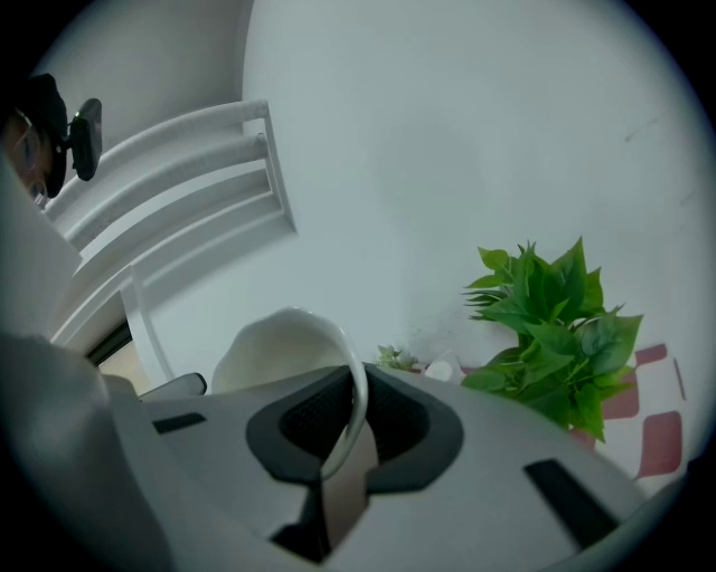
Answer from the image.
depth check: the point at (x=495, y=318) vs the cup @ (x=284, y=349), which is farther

The point at (x=495, y=318)

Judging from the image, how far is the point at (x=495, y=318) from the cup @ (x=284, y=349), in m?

0.231 meters

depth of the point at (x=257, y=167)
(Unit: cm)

72.7 centimeters

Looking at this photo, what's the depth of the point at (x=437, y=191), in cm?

25.9 centimeters

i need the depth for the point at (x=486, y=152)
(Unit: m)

0.171 meters

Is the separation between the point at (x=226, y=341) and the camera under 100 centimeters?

Yes

